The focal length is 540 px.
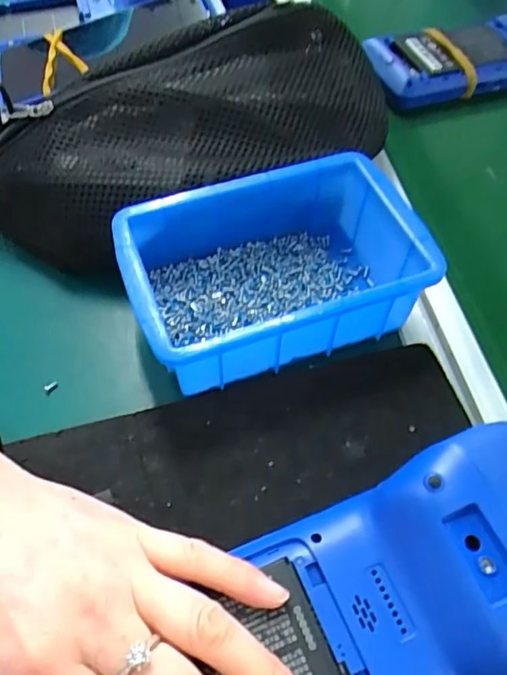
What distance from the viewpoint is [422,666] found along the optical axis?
0.620 feet

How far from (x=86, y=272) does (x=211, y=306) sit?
0.08m

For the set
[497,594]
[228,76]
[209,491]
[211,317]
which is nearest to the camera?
[497,594]

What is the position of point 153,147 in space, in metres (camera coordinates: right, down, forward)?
(-0.057, -0.109, 0.309)

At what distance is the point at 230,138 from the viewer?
0.32m

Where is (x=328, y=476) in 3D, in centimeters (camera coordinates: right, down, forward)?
(3.4, 6.4, 24.8)

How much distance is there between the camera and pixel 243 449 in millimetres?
255

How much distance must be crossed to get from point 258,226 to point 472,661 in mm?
232

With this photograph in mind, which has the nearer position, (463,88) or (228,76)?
(228,76)

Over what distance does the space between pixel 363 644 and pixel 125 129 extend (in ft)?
0.93

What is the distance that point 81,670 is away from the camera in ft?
0.53

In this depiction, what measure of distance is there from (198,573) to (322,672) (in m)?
0.06

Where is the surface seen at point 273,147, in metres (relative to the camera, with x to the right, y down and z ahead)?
(0.012, -0.113, 0.320)

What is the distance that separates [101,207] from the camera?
294 millimetres

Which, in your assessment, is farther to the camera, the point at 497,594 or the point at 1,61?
the point at 1,61

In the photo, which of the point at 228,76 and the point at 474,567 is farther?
the point at 228,76

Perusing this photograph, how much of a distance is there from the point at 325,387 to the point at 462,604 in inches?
4.49

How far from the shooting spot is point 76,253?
1.028 feet

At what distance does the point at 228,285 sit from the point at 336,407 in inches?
3.70

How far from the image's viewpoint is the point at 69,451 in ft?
0.83

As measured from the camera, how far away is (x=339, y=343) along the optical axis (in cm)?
29.0

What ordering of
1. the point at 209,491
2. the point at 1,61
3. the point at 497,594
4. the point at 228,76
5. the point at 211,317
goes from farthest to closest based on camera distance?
1. the point at 1,61
2. the point at 228,76
3. the point at 211,317
4. the point at 209,491
5. the point at 497,594

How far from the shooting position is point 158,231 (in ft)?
0.94
